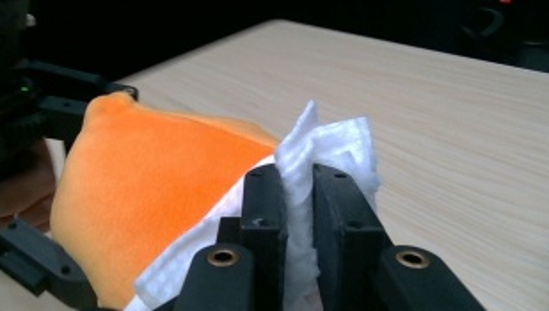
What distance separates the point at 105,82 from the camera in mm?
203

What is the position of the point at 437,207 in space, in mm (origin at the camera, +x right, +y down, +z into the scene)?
(127, 40, 306)

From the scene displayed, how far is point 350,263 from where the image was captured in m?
0.07

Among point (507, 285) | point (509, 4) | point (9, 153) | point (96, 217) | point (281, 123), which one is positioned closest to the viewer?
point (96, 217)

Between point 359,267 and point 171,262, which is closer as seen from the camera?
point 359,267

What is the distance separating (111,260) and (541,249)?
27.6 centimetres

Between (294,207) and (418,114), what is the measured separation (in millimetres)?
357

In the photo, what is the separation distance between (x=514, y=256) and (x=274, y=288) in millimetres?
251

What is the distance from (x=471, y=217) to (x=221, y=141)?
233 millimetres

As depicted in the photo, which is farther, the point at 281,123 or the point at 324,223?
the point at 281,123

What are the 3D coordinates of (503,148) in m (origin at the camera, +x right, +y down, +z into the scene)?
(0.207, -0.006, 0.358)

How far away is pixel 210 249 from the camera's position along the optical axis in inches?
2.72

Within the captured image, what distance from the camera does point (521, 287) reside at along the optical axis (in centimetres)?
24.3

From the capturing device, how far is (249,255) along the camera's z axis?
0.07m

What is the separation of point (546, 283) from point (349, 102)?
0.877 feet

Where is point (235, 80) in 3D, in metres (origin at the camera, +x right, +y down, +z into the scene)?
(-0.055, -0.103, 0.538)

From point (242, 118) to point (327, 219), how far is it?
377 mm

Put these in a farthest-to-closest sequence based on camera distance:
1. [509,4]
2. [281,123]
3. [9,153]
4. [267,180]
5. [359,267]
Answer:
[509,4]
[281,123]
[9,153]
[267,180]
[359,267]

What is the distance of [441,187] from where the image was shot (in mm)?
323

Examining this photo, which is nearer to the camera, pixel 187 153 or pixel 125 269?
pixel 125 269

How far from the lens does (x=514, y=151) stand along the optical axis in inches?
13.92

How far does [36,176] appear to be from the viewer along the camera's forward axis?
0.19m

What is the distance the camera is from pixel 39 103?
17.8cm
